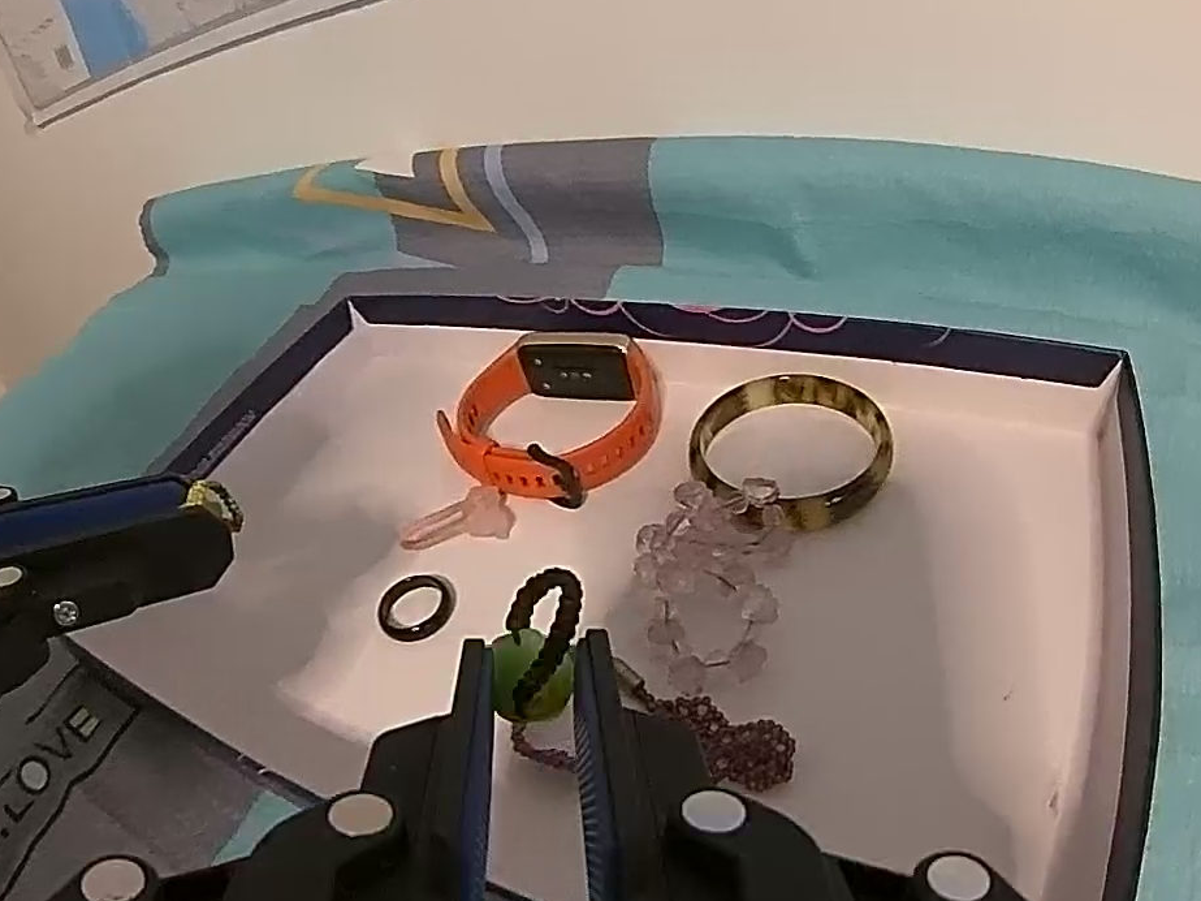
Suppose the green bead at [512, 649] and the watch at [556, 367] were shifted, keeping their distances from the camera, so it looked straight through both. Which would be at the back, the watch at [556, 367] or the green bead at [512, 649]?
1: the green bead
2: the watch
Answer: 2: the watch
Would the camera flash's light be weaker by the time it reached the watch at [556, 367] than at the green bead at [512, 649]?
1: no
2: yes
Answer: 2: yes
